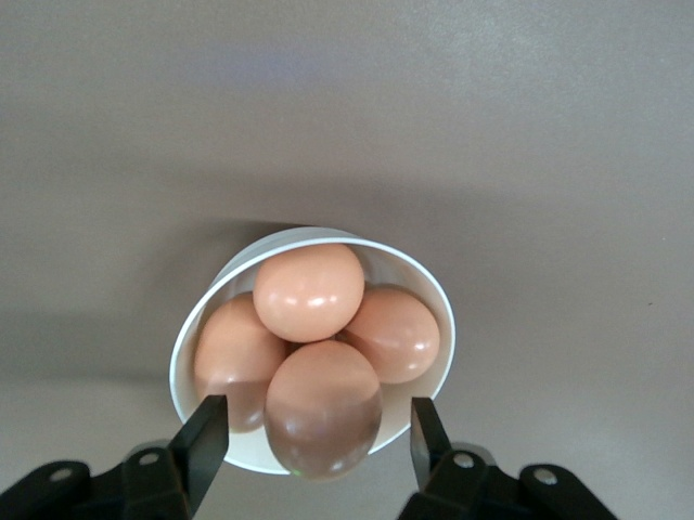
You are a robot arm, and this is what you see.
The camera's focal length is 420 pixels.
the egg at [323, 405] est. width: 4 centimeters
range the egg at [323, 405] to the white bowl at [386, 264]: 7 centimeters
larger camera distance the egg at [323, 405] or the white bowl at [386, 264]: the white bowl
